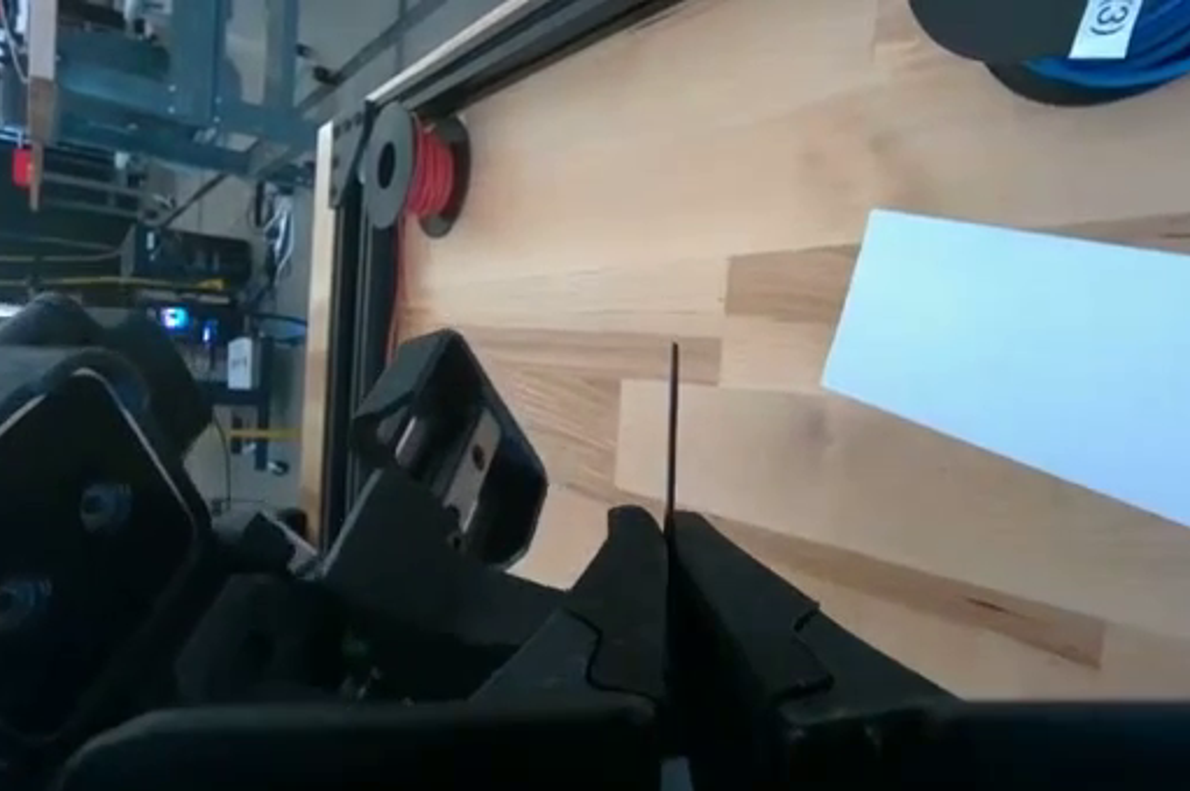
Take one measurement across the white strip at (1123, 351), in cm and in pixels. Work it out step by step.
True size ≈ 5.1 cm
Opposite edges: (1083, 485), (1154, 251)
Size in pixels = √((1154 − 1083)² + (485 − 251)²) = 245 px
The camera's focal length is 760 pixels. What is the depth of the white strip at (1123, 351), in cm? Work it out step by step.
Depth = focal length × true size ÷ size in pixels = 760 × 5.1 ÷ 245 = 15.8 cm
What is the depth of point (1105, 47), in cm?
13.6
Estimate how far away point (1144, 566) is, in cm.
15.8
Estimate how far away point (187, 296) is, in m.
3.51
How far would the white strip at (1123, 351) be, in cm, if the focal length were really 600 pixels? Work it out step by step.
Depth = focal length × true size ÷ size in pixels = 600 × 5.1 ÷ 245 = 12.5 cm
